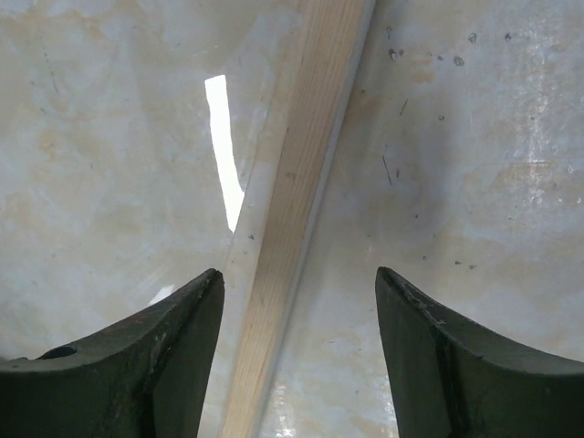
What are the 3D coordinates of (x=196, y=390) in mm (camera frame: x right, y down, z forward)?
(-27, 48, 112)

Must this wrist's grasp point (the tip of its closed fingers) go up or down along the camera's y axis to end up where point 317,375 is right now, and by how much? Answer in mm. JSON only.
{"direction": "down", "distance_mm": 56}

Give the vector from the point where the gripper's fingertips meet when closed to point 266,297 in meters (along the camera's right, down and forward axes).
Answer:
(-0.014, 0.015, 0.035)

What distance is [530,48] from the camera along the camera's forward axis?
0.117m

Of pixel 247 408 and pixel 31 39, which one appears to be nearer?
pixel 31 39

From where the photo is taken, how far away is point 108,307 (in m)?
0.220

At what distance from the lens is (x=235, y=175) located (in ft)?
0.539

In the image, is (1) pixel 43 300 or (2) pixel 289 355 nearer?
(2) pixel 289 355

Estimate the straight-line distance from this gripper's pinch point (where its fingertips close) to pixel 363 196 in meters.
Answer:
0.039

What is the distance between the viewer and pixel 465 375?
6.6 centimetres

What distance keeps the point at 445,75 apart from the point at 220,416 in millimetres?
213

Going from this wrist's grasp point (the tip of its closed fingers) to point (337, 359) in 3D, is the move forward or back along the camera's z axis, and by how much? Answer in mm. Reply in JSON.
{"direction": "forward", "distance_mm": 38}

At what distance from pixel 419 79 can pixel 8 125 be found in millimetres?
185

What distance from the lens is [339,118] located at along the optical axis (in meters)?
0.142

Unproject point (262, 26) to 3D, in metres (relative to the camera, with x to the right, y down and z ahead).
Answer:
(-0.010, -0.067, 0.138)

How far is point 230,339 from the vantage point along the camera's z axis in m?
0.202

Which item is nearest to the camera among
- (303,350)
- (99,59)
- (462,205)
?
(462,205)

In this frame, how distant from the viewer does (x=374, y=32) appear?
128mm

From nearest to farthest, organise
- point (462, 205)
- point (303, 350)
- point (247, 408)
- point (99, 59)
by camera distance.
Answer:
1. point (462, 205)
2. point (99, 59)
3. point (303, 350)
4. point (247, 408)

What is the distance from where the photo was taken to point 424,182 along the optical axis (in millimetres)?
142

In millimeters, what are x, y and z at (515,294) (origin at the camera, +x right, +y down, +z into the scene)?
(87, 29, 149)

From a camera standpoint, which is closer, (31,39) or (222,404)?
(31,39)

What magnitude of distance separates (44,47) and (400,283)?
170mm

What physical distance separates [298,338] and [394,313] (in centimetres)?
8.0

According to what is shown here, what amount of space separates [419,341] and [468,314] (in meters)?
0.078

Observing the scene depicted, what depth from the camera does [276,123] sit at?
150mm

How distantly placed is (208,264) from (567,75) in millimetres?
157
